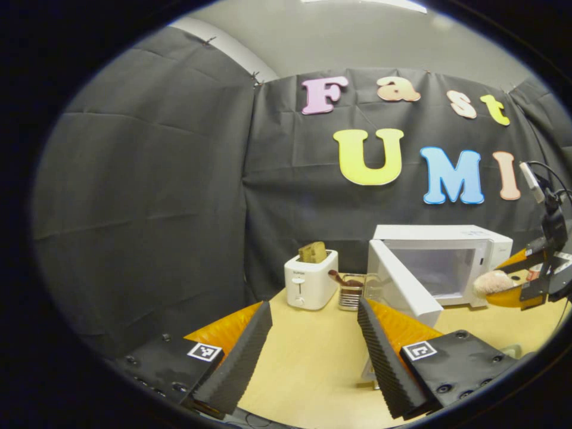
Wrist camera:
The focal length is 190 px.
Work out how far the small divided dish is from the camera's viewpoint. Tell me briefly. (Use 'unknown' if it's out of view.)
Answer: unknown
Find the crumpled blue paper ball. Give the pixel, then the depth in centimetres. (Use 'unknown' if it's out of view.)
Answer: unknown
